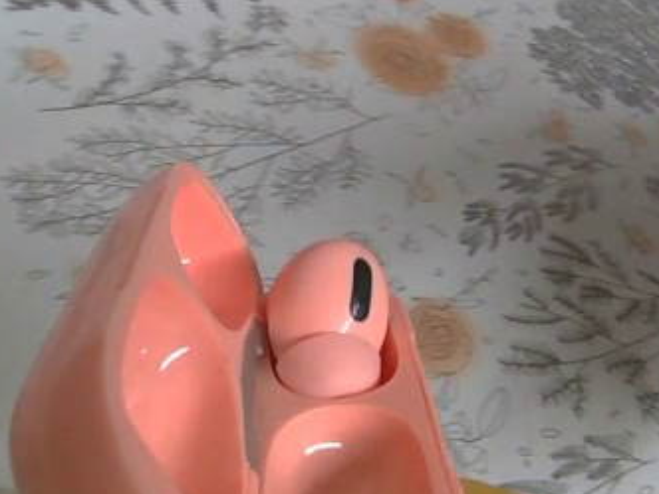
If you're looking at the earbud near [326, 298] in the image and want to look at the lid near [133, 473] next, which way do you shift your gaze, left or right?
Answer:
left
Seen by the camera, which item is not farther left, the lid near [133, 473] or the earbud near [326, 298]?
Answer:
the earbud
